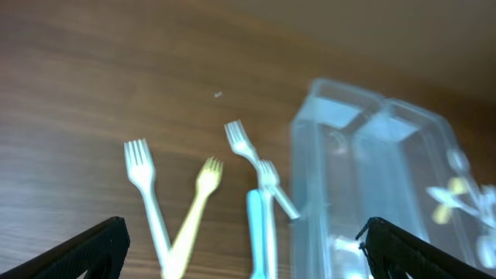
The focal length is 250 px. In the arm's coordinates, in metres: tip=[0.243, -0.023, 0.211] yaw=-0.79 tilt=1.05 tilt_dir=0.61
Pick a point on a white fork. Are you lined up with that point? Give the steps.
White fork: at (140, 166)
Going straight down, the gripper lands at: (189, 275)
Error right in the picture ≈ -0.076 m
Error up in the picture ≈ 0.118 m
Picture right, in the arm's axes = (cos(yaw), sin(yaw)) = (cos(-0.79), sin(-0.79)) = (0.704, -0.710)
Picture up, in the arm's axes = (-sin(yaw), cos(yaw)) = (0.710, 0.704)
Move = error right * picture right + error up * picture up = -0.076 * (0.704, -0.710) + 0.118 * (0.710, 0.704) = (0.030, 0.137) m
Target = tip + move = (0.243, -0.023) + (0.030, 0.137) = (0.273, 0.114) m
Length of the move = sqrt(0.030^2 + 0.137^2) = 0.140 m
Lined up (within 0.02 m)? 0.140 >= 0.02, so no
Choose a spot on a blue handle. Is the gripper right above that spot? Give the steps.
Blue handle: at (253, 198)
Going straight down, the gripper lands at: (189, 275)
Error right in the picture ≈ 0.075 m
Error up in the picture ≈ 0.095 m
Picture right, in the arm's axes = (cos(yaw), sin(yaw)) = (cos(-0.79), sin(-0.79)) = (0.704, -0.710)
Picture up, in the arm's axes = (-sin(yaw), cos(yaw)) = (0.710, 0.704)
Move = error right * picture right + error up * picture up = 0.075 * (0.704, -0.710) + 0.095 * (0.710, 0.704) = (0.120, 0.014) m
Target = tip + move = (0.243, -0.023) + (0.120, 0.014) = (0.363, -0.009) m
Length of the move = sqrt(0.120^2 + 0.014^2) = 0.121 m
Lined up (within 0.02 m)? 0.121 >= 0.02, so no
